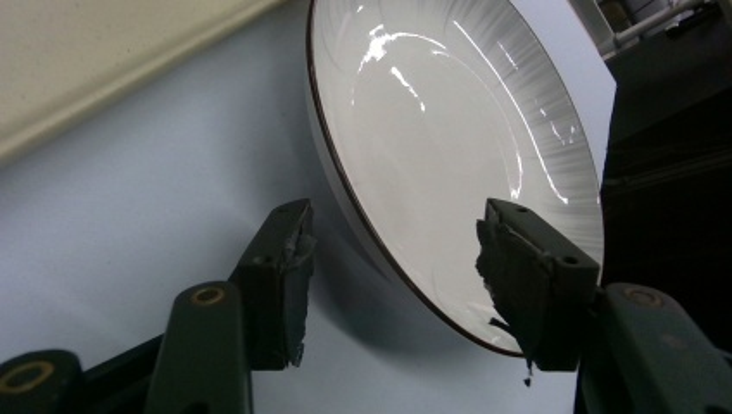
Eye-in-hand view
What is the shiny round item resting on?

A pale, flat surface.

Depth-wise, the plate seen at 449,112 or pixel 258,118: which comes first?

Between the plate seen at 449,112 and pixel 258,118, the lens is nearest to pixel 258,118.

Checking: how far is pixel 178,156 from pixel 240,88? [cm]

Measured point to point, pixel 178,156 and pixel 240,88 are 3.3cm apart.

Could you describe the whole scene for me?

A robot gripper with two dark, worn fingers is positioned at the edge of a glossy white dish with a brown rim. The dish sits on a pale surface, with part of a cream-colored object at the upper left. The area off to the right is mostly dark.

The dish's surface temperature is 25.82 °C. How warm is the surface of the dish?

The dish's surface temperature is 25.82 °C.

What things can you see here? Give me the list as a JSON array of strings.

["white dish with a brown rim", "pale flat surface", "cream-colored object with a raised edge", "two dark gripper fingers"]

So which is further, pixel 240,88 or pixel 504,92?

Of the pair pixel 240,88 and pixel 504,92, the one farther out is pixel 504,92.

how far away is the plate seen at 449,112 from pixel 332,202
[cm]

The plate seen at 449,112 lies at a distance from pixel 332,202 of about 8.8cm.

